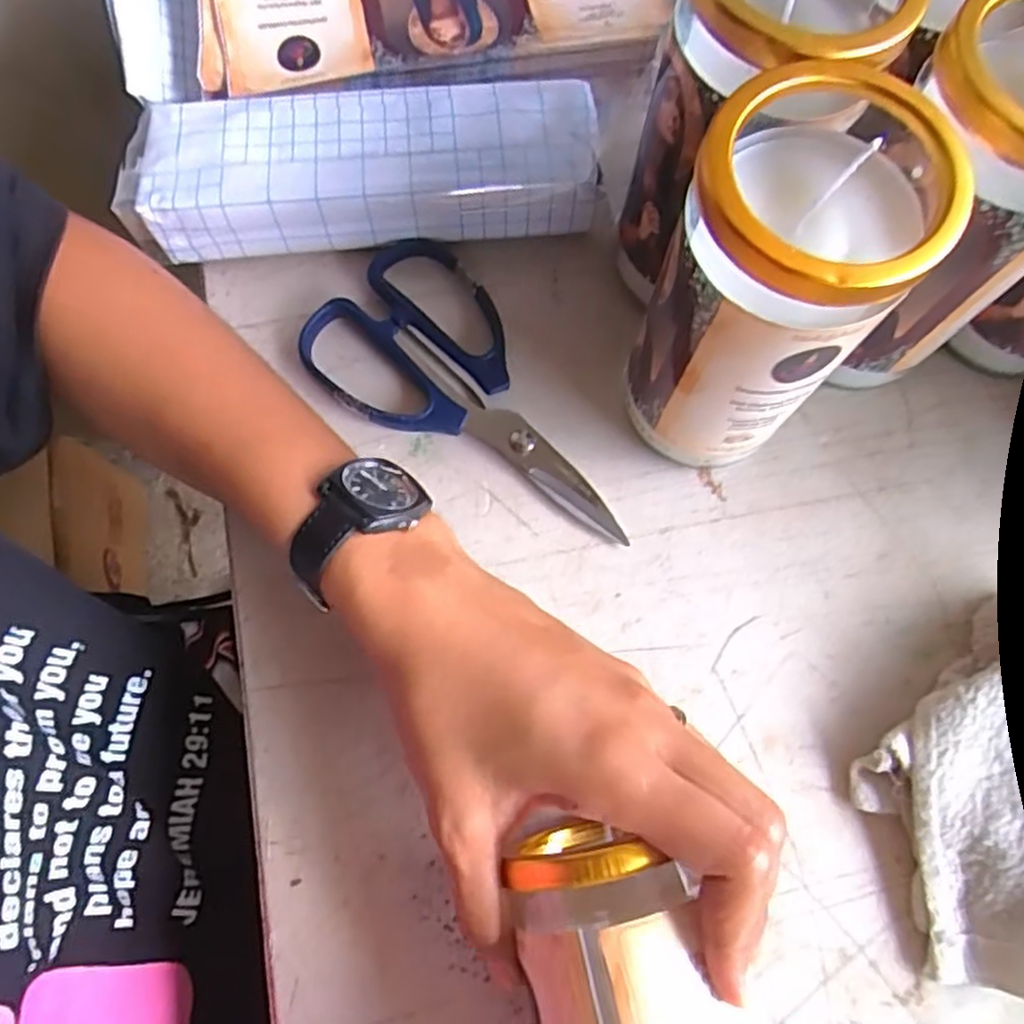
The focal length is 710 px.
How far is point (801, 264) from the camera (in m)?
0.220
